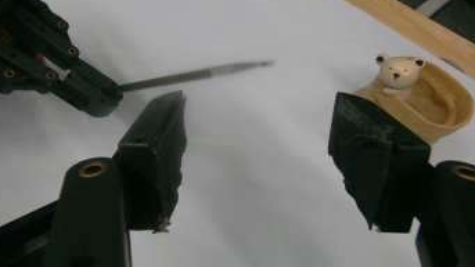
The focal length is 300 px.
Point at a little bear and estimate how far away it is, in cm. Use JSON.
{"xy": [396, 71], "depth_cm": 23.5}
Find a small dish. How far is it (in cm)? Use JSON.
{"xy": [439, 104], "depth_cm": 27.8}
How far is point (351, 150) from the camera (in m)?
0.087
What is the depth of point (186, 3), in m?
0.406
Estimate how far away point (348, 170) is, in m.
0.088
